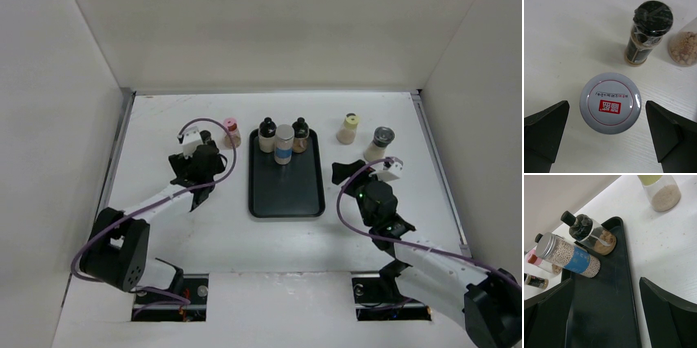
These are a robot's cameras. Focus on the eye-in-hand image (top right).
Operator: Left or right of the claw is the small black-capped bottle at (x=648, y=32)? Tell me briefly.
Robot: Should be right.
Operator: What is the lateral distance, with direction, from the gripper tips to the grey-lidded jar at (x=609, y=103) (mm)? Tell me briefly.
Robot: Close to 4 mm to the right.
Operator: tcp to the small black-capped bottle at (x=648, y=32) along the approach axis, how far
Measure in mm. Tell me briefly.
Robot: Still 52 mm.
